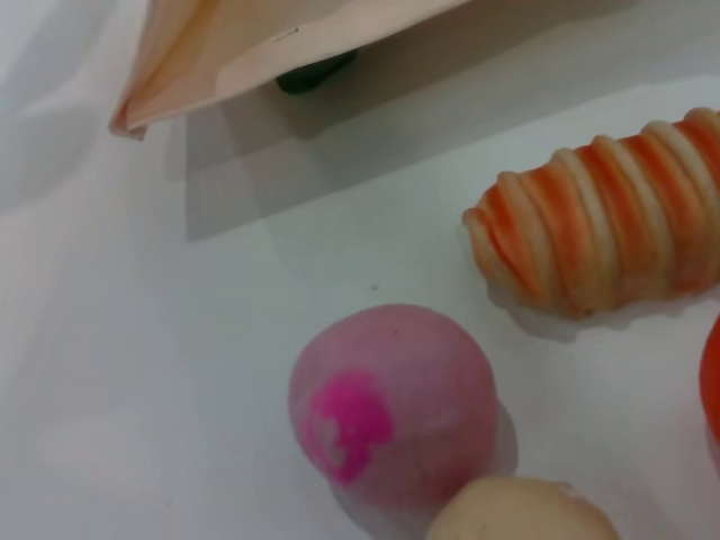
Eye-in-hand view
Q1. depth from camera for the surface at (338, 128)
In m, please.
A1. 0.328 m

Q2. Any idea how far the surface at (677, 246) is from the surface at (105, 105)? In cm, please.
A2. 32.1 cm

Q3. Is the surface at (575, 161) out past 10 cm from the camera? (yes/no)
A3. yes

